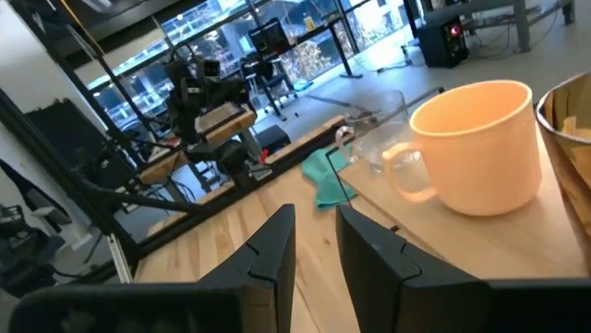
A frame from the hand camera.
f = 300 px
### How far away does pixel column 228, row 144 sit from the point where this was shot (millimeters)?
840 millimeters

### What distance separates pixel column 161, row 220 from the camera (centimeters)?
104.1 centimeters

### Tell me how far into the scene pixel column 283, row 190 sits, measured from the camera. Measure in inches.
31.2 inches

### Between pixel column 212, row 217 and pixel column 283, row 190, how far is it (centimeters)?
22.2 centimeters

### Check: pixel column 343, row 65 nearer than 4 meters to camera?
Nope

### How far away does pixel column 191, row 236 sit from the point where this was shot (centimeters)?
80.9 centimeters

